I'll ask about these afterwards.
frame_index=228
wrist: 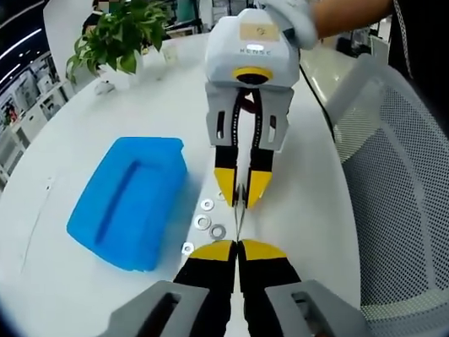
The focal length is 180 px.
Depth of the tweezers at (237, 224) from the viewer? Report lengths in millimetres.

About 197 millimetres.

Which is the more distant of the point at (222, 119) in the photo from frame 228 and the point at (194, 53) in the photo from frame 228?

The point at (194, 53) in the photo from frame 228.

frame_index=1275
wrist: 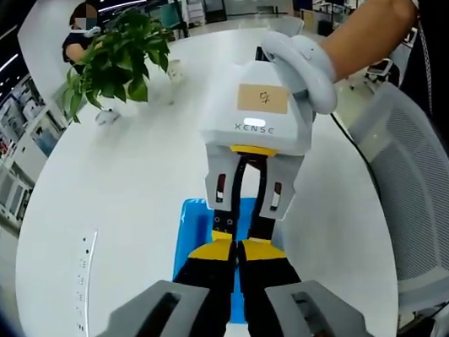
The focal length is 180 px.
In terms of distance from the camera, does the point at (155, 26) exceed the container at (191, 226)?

Yep.

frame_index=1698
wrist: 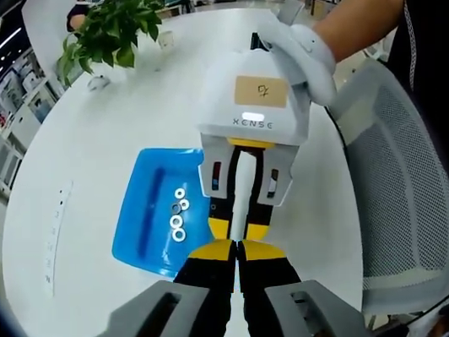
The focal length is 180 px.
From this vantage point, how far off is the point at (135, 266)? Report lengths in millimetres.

About 169 millimetres.

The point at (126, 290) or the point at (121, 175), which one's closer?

The point at (126, 290).

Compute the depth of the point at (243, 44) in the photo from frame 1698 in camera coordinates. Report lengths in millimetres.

About 543 millimetres.

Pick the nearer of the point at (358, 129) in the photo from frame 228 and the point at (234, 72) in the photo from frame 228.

The point at (234, 72) in the photo from frame 228.

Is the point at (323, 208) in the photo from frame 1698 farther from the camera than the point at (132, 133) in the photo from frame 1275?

Nope.

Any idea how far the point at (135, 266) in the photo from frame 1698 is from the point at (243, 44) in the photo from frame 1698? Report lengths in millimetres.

About 705 millimetres.

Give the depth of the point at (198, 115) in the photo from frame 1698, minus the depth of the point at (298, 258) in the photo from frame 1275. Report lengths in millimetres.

-131 millimetres.

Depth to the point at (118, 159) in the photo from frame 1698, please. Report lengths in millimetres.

About 321 millimetres.

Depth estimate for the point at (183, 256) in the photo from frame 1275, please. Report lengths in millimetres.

About 218 millimetres.

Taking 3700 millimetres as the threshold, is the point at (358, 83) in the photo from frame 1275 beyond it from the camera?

Nope.

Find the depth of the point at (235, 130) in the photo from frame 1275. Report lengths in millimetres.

About 88 millimetres.

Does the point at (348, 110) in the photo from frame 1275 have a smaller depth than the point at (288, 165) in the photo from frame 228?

Nope.

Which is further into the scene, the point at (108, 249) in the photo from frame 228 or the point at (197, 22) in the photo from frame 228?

The point at (197, 22) in the photo from frame 228.

